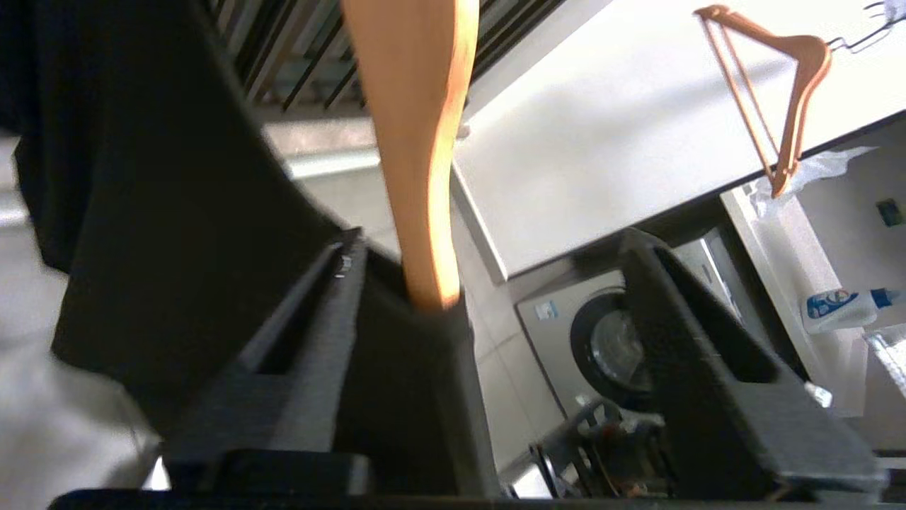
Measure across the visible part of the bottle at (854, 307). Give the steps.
Actual size: about 9.3 cm
Edges: (852, 291), (857, 326)
Size in pixels = sqrt((857 - 852)^2 + (326 - 291)^2) = 35 px
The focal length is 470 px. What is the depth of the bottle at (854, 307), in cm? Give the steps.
Distance = focal length * actual size / size in pixels = 470 * 9.3 / 35 = 124.9 cm
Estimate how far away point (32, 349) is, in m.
0.995
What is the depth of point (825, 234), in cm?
150.7
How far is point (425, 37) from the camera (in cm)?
14.3
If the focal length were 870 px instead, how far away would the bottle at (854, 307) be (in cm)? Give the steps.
Distance = focal length * actual size / size in pixels = 870 * 9.3 / 35 = 231.2 cm
